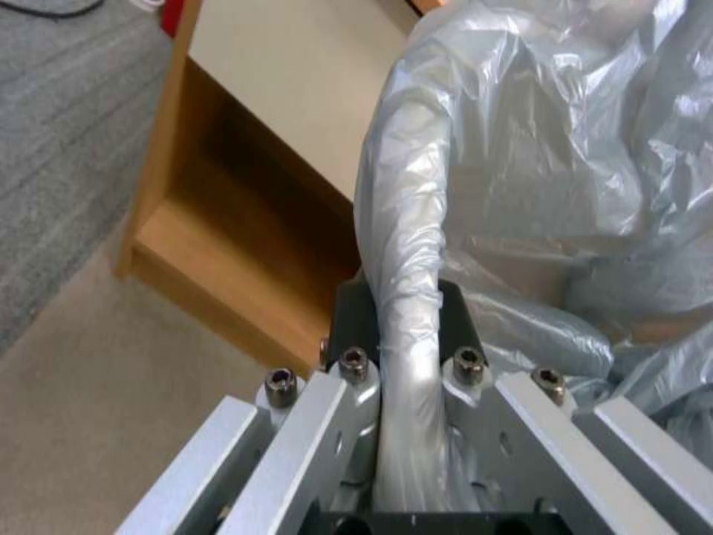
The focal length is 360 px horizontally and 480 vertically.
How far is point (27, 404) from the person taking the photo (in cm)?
36.2

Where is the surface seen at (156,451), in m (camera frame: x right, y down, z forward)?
(-0.229, 0.157, 0.410)

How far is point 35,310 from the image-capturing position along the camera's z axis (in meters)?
0.40

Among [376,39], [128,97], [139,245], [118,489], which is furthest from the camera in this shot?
[128,97]

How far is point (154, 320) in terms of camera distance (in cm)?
47.9

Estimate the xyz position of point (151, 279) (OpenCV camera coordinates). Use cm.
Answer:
(-27.6, 1.1, 48.4)

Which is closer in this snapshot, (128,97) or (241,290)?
(241,290)

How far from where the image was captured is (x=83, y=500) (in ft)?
1.15

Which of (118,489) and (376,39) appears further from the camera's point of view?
(118,489)

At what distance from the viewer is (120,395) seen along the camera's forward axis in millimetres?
415

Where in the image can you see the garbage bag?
(405, 246)

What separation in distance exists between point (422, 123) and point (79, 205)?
0.54 m

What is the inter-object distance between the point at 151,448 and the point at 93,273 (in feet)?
0.62

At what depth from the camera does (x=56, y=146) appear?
1.673 ft

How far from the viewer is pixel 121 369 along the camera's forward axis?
16.88 inches

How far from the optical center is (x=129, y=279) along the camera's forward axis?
0.48 meters

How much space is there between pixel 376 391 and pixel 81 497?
0.40 m

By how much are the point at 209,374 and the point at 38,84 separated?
1.387ft
